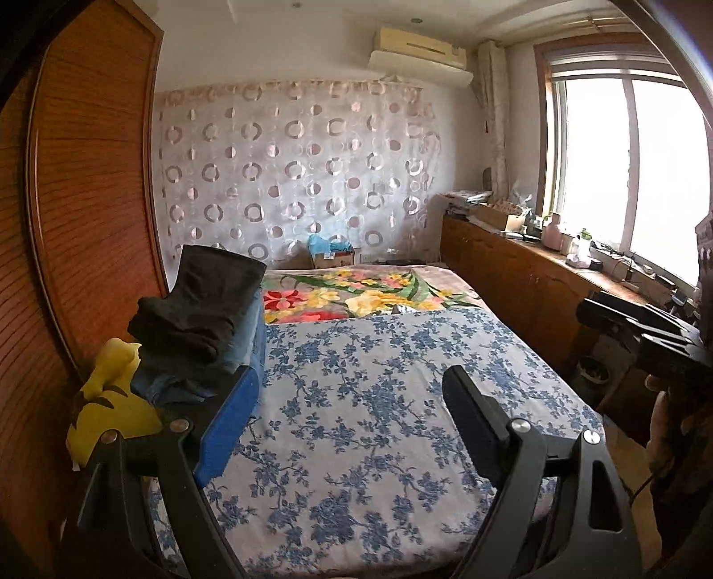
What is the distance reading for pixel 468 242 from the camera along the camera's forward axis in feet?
6.401

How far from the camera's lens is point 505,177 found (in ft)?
5.923

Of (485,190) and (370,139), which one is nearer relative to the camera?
(370,139)

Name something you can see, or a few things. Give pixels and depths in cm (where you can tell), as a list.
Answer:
- blue-flowered sheet [378, 401]: 36.4 cm
- floral blanket [357, 294]: 124.0 cm
- wooden louvred wardrobe [90, 201]
- low wooden cabinet [535, 276]: 136.0 cm
- yellow plush toy [110, 401]

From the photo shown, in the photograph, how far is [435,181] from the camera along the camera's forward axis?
2.041 m

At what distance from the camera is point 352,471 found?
0.265 m

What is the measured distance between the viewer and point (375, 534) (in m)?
0.194

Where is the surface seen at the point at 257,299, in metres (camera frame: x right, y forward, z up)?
(-0.139, 0.397, 0.001)

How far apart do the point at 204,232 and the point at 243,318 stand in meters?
1.887

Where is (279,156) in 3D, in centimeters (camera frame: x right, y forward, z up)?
(-50.9, 175.7, 104.5)

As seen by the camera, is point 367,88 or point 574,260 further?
point 367,88

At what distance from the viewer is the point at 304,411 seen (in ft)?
1.129

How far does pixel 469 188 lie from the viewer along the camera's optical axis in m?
2.115

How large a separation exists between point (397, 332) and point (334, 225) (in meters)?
1.689

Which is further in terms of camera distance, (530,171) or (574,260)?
(530,171)

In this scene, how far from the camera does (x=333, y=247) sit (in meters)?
2.033

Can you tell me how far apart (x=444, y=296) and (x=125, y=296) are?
136.7 cm

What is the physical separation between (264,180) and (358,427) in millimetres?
1916
